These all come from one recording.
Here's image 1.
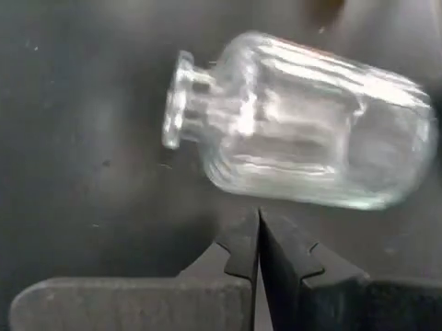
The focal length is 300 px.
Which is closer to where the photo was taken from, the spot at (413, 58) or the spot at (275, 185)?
spot at (275, 185)

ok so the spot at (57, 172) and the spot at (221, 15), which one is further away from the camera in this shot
spot at (221, 15)

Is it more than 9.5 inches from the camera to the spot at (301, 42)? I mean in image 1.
no

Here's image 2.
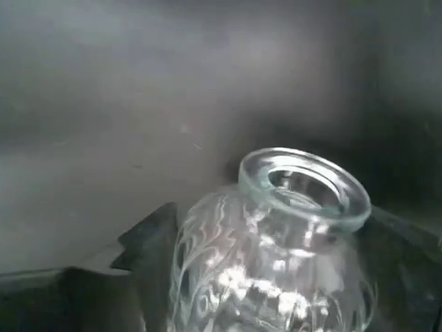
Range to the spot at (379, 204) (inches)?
4.3

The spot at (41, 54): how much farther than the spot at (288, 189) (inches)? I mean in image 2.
2.0

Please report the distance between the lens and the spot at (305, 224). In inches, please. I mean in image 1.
5.7

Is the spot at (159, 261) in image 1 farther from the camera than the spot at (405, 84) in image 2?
yes

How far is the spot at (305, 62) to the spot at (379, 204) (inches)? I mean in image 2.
2.4

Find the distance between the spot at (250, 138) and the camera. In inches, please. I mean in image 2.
4.9

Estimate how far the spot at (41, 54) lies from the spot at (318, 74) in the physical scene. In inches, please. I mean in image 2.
5.3

